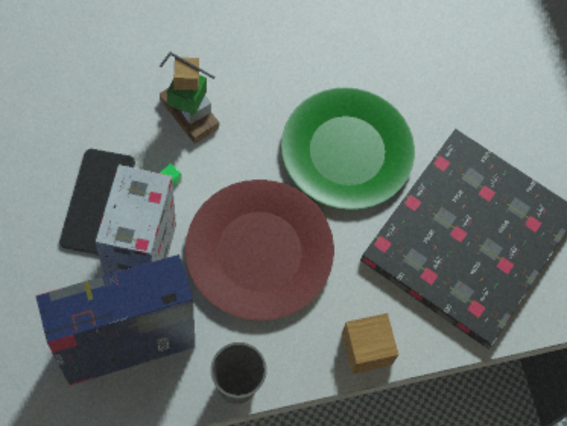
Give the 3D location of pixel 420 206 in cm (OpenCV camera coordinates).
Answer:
(18.3, -0.9, 145.7)

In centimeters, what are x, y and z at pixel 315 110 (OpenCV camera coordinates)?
(4.5, -14.3, 151.3)

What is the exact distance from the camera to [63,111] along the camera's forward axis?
1502mm

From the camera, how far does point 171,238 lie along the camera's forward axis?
4.669ft

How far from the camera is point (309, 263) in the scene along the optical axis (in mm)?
1432

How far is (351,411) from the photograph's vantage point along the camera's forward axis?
2.142 metres

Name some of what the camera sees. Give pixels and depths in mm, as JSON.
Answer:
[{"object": "plate", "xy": [348, 148], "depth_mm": 1503}, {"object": "cup", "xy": [237, 371], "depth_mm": 1380}, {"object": "cube", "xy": [186, 75], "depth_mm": 1399}, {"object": "box", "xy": [470, 238], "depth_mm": 1444}]

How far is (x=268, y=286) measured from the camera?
1423 mm

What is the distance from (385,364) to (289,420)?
30.79 inches

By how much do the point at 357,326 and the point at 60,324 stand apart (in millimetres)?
376

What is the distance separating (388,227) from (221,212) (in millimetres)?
223

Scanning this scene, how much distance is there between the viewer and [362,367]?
1.369 m

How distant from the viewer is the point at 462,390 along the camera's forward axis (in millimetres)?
2170

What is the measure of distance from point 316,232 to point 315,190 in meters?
0.058

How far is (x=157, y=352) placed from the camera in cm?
135.4
